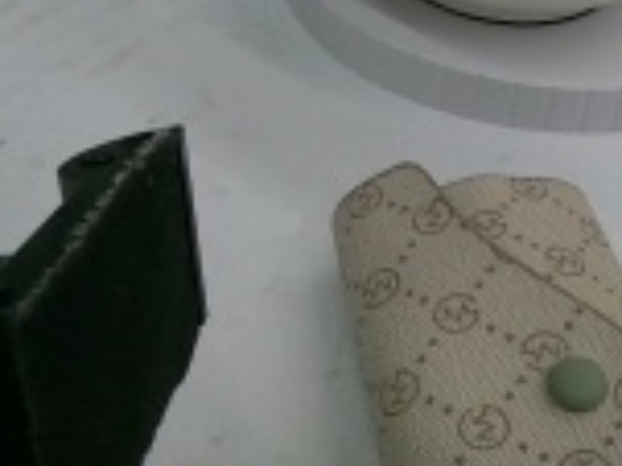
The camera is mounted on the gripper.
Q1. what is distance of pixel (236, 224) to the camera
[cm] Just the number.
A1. 22

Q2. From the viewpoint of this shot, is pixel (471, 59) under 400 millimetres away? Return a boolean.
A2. True

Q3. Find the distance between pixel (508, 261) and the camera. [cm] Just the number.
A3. 16

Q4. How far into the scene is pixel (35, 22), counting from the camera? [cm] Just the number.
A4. 28

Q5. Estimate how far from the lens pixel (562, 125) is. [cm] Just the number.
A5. 24

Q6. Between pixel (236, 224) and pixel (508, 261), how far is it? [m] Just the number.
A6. 0.08

